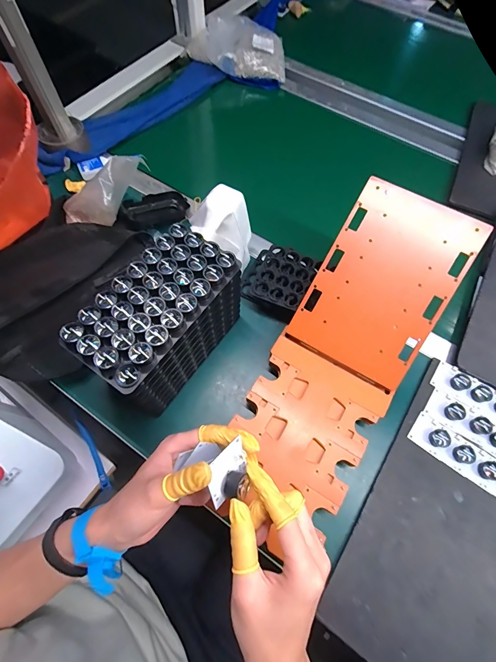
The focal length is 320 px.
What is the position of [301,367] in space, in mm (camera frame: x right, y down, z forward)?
(74, 50, 437)

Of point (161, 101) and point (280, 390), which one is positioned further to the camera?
point (161, 101)

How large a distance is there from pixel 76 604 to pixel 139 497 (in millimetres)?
299

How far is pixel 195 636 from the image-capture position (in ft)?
1.385

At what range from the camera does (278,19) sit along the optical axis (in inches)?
35.46

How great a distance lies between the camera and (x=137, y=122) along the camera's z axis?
2.183 ft

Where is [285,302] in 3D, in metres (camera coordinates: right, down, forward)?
(0.056, -0.042, 0.468)

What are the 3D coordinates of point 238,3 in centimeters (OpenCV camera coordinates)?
(-2.7, -93.5, 90.4)

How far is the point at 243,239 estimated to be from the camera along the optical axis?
0.480 metres

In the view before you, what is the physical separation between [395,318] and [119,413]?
39.6cm

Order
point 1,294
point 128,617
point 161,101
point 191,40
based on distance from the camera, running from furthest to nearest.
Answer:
point 191,40 > point 161,101 > point 1,294 > point 128,617

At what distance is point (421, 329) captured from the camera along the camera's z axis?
1.316 feet

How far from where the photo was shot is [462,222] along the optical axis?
390mm

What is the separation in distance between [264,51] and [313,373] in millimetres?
780

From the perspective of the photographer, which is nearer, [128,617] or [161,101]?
[128,617]

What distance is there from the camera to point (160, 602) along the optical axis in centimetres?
46.2

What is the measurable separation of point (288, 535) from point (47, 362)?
399 millimetres

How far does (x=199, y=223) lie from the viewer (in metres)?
0.451

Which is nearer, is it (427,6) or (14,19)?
(14,19)

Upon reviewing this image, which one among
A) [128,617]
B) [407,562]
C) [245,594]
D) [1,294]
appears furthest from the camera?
[1,294]

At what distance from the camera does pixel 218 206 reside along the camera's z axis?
0.438 metres

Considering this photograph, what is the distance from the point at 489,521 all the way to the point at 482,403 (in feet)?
0.479

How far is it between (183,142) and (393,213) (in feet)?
2.307
